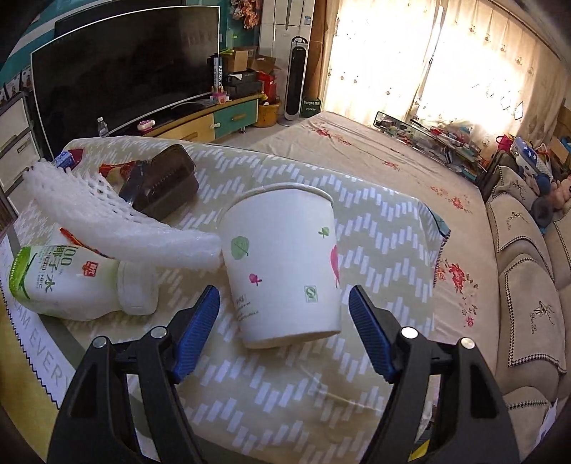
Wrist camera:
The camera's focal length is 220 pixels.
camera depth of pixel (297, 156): 132.5 centimetres
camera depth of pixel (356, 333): 14.0 centimetres
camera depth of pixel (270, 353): 12.9 centimetres
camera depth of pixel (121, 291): 11.6 centimetres
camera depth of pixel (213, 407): 10.1 centimetres
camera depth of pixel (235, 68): 149.4 centimetres
